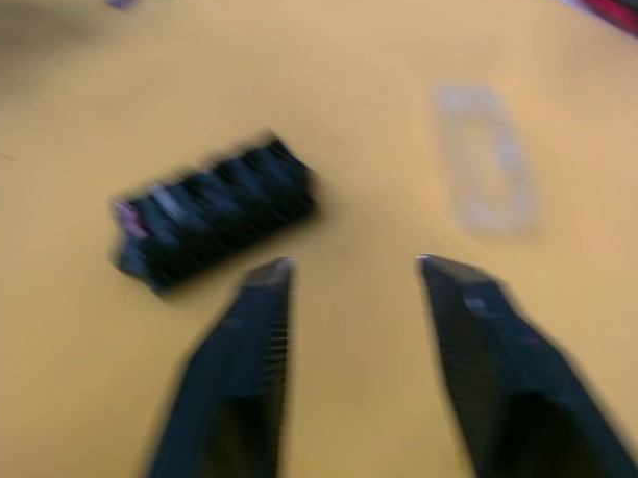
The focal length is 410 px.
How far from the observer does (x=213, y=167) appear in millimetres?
197

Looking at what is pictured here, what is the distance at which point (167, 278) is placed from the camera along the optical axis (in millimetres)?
182

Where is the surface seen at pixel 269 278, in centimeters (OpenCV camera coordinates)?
(-1.0, 0.8, 8.2)

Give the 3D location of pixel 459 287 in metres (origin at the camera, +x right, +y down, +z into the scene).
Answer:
(0.026, 0.009, 0.075)

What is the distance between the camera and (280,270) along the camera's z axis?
0.289ft

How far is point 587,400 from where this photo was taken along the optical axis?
0.061 metres

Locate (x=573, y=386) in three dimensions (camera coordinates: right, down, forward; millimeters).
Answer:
(39, 23, 62)

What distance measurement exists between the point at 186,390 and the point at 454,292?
0.164 ft

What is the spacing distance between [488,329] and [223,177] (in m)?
0.154

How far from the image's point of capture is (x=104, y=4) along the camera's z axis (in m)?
0.308

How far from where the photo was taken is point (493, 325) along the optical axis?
2.59 inches

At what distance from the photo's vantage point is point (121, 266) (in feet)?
0.606

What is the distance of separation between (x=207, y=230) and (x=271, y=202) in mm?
32

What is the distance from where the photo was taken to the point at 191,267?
0.186m

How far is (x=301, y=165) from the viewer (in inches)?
7.89
